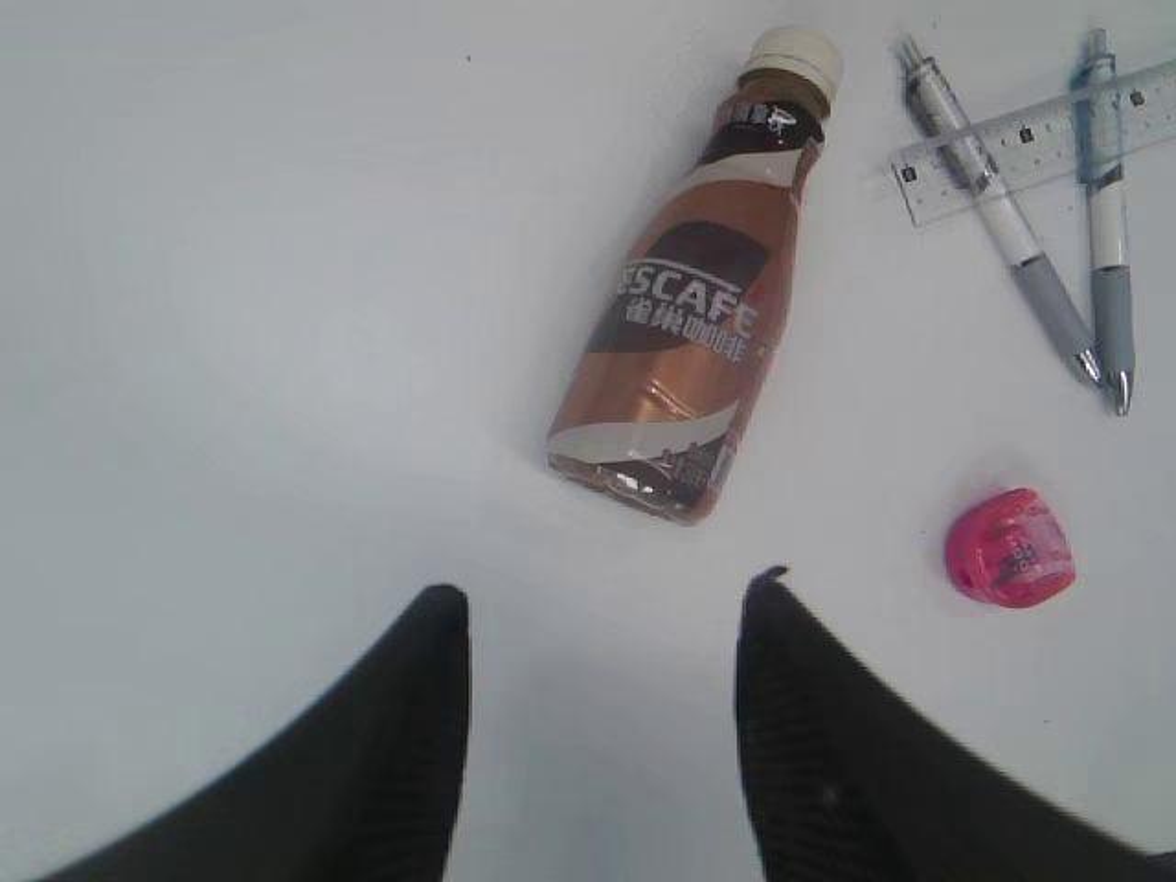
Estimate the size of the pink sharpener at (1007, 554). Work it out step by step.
Actual span ≈ 4.1 cm
Endpoints: (953, 582), (1059, 528)
Span in pixels = √((1059 - 953)² + (582 - 528)²) = 119 px
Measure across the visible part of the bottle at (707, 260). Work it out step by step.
Actual span ≈ 5.0 cm
Endpoints: (644, 233), (789, 296)
Span in pixels = √((789 - 644)² + (296 - 233)²) = 158 px
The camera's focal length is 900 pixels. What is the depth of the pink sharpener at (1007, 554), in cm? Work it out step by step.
Depth = focal length · actual span / span in pixels = 900 · 4.1 / 119 = 31.0 cm
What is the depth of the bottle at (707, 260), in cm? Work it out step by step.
Depth = focal length · actual span / span in pixels = 900 · 5.0 / 158 = 28.5 cm
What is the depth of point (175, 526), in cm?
29.5
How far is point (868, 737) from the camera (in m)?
0.082
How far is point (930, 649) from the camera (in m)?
0.331
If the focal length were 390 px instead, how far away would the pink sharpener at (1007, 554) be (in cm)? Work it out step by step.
Depth = focal length · actual span / span in pixels = 390 · 4.1 / 119 = 13.4 cm
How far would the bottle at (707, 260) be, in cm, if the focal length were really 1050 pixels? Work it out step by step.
Depth = focal length · actual span / span in pixels = 1050 · 5.0 / 158 = 33.2 cm
